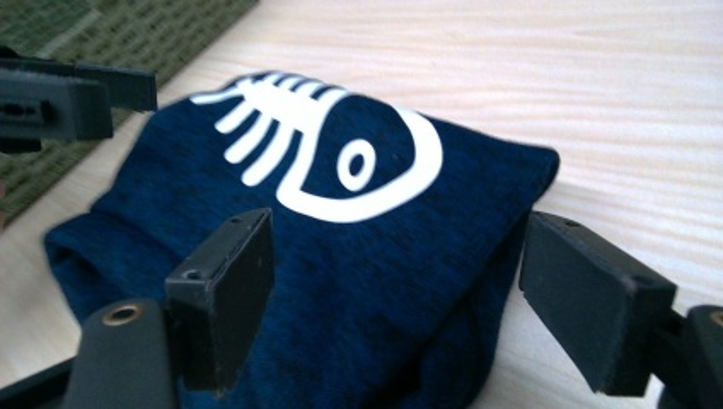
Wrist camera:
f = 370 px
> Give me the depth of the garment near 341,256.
It's 5.5 inches away.
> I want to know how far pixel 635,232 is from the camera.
Roughly 5.9 inches.
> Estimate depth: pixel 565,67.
8.5 inches, roughly.
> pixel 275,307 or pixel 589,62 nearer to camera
Pixel 275,307 is closer.
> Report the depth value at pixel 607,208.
6.2 inches or so.
